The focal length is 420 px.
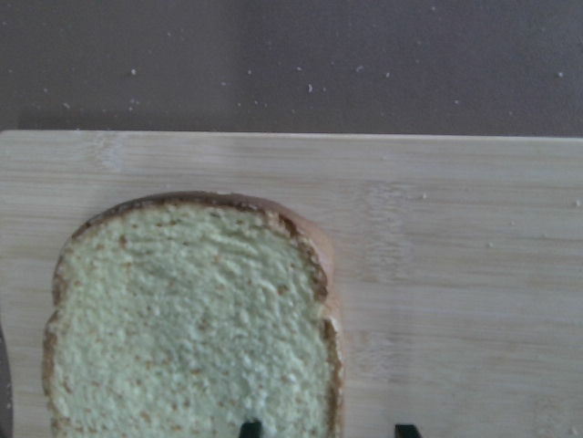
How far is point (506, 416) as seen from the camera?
0.525 ft

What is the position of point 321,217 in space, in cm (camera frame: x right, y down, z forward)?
(1.1, 0.0, 16.2)

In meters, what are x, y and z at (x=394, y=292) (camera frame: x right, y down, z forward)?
(0.039, 0.028, 0.161)

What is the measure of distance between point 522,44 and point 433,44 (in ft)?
0.110

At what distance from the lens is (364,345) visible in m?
0.164

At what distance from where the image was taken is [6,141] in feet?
0.575

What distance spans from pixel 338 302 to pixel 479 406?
0.221ft

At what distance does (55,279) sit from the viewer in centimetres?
15.5

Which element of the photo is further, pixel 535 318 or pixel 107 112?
pixel 107 112

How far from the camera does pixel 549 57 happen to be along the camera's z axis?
16.1 centimetres

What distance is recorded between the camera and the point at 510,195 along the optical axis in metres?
0.153

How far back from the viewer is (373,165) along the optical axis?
6.22 inches

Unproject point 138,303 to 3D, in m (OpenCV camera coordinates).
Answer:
(-0.056, 0.031, 0.152)

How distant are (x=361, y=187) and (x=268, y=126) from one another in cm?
4.9

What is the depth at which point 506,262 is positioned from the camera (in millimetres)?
155

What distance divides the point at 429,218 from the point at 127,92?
138mm

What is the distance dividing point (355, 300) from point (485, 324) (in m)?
0.049

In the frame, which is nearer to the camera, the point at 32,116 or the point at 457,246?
the point at 457,246

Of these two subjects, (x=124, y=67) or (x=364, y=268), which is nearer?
(x=364, y=268)

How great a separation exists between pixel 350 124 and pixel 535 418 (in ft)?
0.439

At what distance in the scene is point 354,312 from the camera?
0.163 meters
